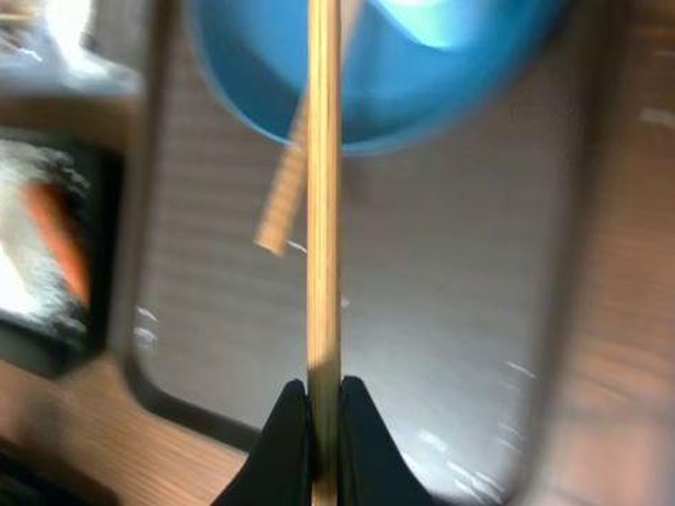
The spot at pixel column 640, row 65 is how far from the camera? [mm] 229 millimeters
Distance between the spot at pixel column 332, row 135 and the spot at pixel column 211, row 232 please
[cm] 24.6 centimeters
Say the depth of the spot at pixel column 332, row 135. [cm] 9.1 centimeters
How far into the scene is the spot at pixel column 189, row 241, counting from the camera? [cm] 32.8 centimeters
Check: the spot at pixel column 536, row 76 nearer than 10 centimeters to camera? no
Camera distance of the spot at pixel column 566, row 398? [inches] 9.7 inches
